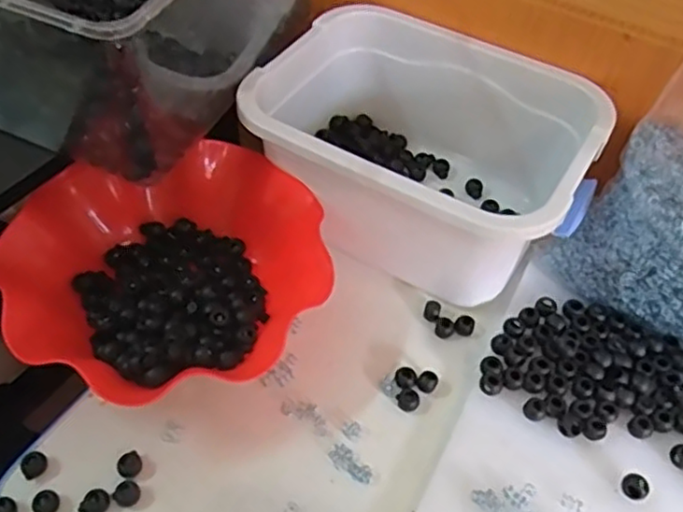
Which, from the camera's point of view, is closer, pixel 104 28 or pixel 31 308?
pixel 104 28

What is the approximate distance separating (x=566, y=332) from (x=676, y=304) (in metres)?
0.075

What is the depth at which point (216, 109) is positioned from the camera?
479 millimetres

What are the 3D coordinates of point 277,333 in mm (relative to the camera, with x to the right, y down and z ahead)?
(-42, 50, 434)

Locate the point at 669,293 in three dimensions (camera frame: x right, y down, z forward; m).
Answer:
(0.221, 0.026, 0.456)

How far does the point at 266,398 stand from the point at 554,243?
0.252 meters

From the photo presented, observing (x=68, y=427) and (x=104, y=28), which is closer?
(x=104, y=28)

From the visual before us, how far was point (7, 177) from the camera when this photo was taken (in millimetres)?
454

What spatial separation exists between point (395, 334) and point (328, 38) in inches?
10.03

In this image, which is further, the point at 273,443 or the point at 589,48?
the point at 589,48

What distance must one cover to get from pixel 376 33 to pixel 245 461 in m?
0.367

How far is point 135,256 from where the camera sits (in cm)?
52.7

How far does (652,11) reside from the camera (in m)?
0.472

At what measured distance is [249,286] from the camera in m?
0.520

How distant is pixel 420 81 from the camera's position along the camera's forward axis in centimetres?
59.8

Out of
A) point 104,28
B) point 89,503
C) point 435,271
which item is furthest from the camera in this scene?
point 435,271

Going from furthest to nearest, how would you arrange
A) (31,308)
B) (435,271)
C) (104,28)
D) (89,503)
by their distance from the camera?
1. (435,271)
2. (31,308)
3. (89,503)
4. (104,28)

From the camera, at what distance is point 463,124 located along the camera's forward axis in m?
0.601

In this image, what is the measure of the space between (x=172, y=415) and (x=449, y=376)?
0.652 feet

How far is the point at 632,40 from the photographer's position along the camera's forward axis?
49.3 cm

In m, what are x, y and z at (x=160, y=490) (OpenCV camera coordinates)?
(-0.117, 0.151, 0.425)

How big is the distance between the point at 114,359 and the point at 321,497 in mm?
166

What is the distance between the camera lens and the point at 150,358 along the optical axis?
42.2 cm
